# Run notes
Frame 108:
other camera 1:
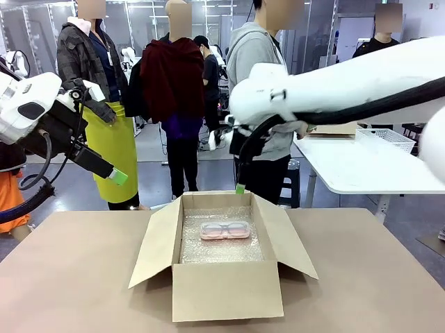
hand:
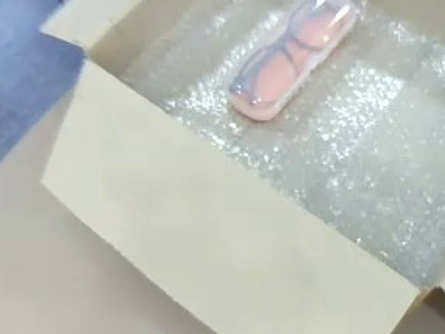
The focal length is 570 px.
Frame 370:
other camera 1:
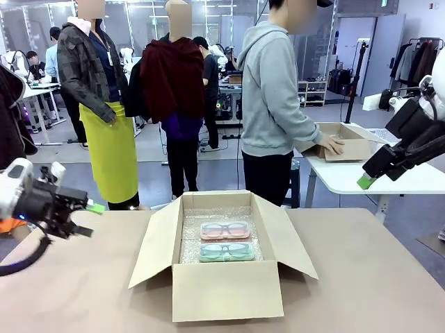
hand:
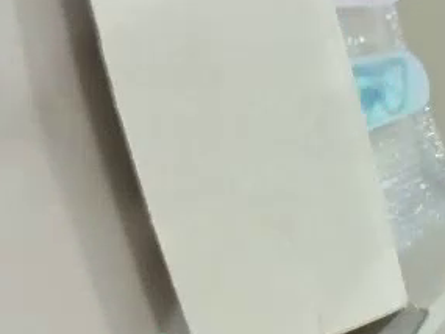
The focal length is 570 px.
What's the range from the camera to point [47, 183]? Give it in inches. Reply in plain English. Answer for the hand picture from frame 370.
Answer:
11.3in.
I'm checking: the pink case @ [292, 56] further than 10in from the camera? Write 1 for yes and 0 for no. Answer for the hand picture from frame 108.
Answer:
1
